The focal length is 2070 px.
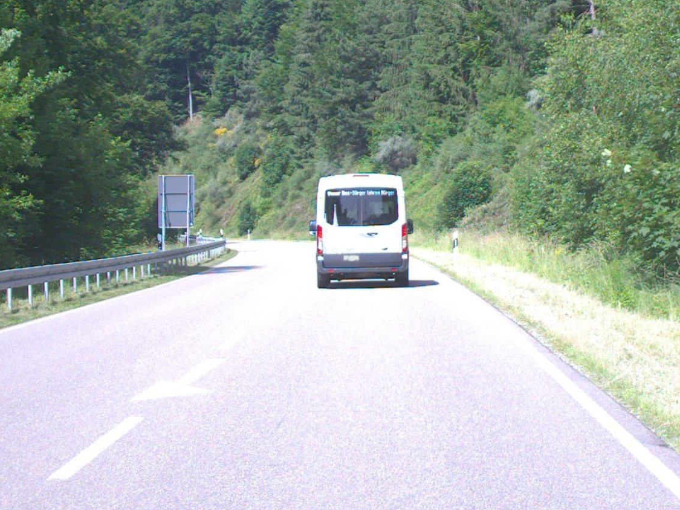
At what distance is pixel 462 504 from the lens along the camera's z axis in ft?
36.4

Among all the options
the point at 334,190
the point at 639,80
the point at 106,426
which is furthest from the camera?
the point at 334,190

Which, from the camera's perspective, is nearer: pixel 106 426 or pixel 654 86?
pixel 106 426

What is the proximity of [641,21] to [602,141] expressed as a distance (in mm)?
2577

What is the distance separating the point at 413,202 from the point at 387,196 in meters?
0.55

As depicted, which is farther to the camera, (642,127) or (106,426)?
(642,127)

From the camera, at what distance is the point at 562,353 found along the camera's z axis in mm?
22563

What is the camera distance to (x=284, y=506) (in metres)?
11.0

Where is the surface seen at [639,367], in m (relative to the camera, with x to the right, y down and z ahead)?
(2.91, 1.08, 20.06)

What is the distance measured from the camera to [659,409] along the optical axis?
53.5ft

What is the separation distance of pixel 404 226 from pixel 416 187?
87 cm

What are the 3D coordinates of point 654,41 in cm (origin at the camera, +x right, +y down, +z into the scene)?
(586, -395, 3838)

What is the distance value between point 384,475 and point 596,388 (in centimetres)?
629

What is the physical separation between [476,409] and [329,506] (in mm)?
5556

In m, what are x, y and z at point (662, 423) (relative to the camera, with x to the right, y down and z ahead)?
(2.42, 1.26, 15.49)

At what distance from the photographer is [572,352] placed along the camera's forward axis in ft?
75.8

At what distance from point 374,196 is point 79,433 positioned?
29.2 meters

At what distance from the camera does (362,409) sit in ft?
54.1

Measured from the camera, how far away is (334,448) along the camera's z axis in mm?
13815

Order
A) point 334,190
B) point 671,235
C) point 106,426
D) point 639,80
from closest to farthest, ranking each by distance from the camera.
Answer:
point 106,426 → point 671,235 → point 639,80 → point 334,190

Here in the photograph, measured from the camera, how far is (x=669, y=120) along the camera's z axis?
3606cm

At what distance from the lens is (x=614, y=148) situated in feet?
127
